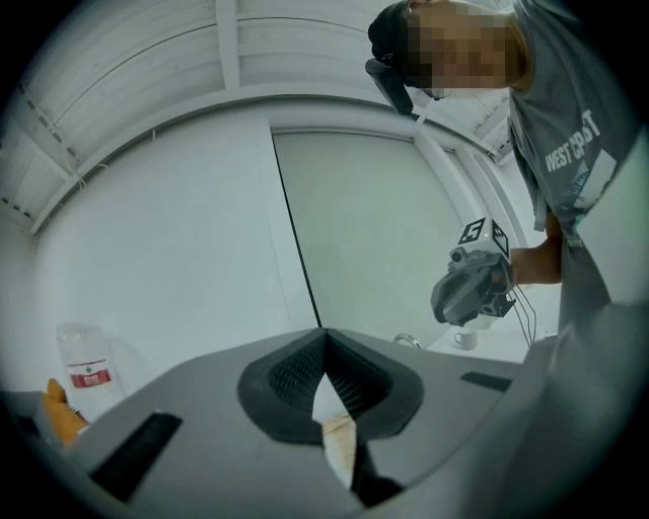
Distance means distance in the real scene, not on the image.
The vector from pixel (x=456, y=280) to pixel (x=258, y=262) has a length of 602 millimetres.
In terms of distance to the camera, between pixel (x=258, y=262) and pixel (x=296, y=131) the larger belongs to pixel (x=296, y=131).
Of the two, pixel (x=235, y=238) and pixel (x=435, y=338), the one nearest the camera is pixel (x=235, y=238).
